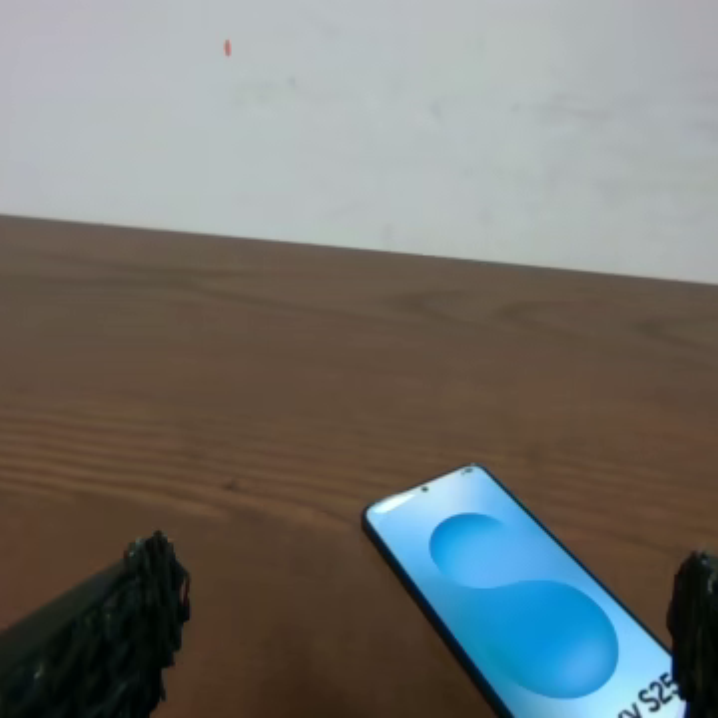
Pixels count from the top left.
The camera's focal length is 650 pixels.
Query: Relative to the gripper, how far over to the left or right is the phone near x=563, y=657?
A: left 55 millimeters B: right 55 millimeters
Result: B
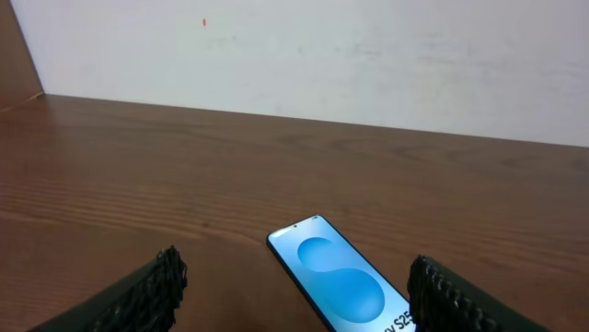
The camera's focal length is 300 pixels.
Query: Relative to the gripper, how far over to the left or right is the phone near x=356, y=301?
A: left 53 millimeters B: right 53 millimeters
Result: B
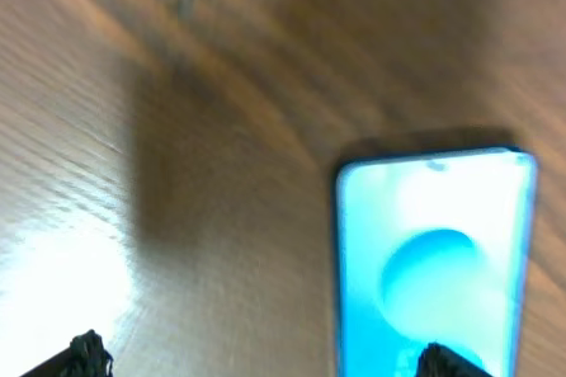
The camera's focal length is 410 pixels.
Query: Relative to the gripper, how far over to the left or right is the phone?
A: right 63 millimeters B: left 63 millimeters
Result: A
